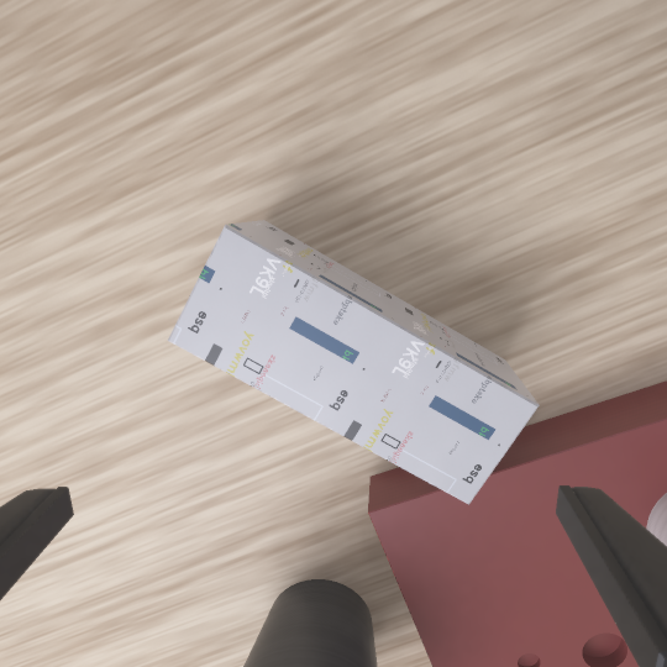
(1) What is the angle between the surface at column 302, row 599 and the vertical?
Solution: about 7 deg
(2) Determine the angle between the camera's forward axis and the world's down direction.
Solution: about 15 deg
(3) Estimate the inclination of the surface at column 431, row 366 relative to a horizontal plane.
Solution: about 0 deg
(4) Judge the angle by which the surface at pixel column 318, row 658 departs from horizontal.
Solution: about 83 deg
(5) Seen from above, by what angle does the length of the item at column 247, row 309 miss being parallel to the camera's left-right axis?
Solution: about 29 deg
